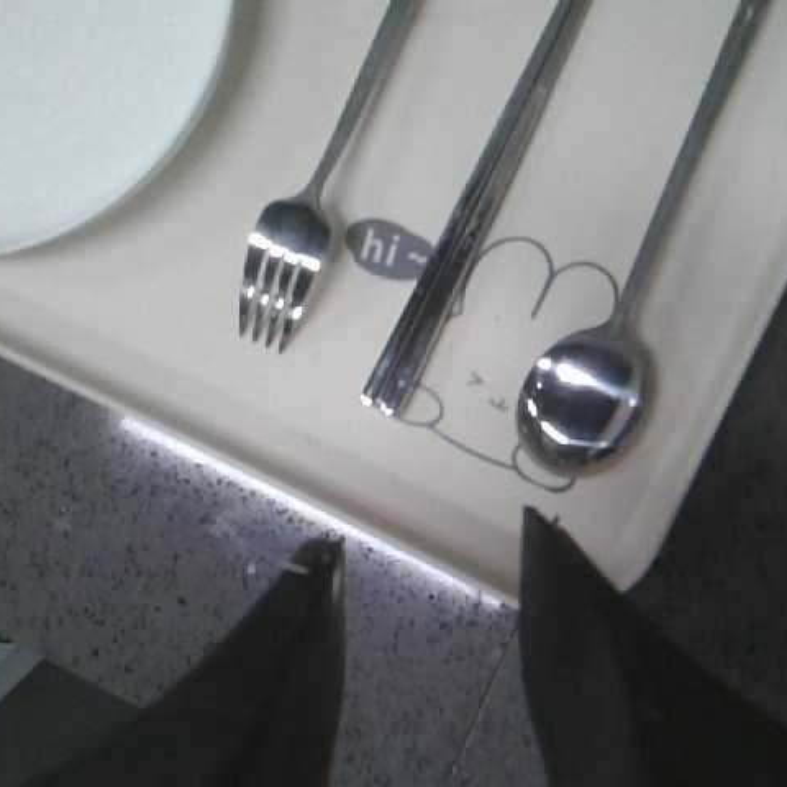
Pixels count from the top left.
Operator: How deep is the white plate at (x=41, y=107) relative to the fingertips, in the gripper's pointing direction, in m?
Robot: 0.192 metres
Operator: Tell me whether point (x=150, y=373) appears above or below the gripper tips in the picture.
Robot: above
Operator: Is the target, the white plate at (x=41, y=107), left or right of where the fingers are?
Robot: left
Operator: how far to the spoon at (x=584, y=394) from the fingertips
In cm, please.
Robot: 13.9 centimetres
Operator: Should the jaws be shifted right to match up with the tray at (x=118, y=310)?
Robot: no
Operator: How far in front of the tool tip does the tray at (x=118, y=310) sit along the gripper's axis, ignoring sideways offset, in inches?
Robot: 6.5 inches
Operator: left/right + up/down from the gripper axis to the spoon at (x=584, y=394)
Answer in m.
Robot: right: 0.046 metres, then down: 0.021 metres
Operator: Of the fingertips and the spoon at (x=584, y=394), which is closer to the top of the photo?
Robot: the spoon at (x=584, y=394)
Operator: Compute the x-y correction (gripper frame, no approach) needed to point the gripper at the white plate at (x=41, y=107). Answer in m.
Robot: left: 0.134 metres, then up: 0.059 metres
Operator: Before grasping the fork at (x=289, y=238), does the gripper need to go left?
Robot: yes
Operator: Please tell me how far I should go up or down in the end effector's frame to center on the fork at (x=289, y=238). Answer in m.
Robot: up: 0.022 metres
